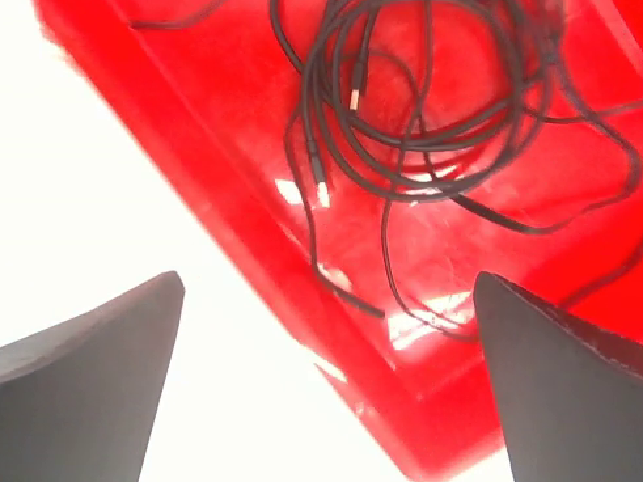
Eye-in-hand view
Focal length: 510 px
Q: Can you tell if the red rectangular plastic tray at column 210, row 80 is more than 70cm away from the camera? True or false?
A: false
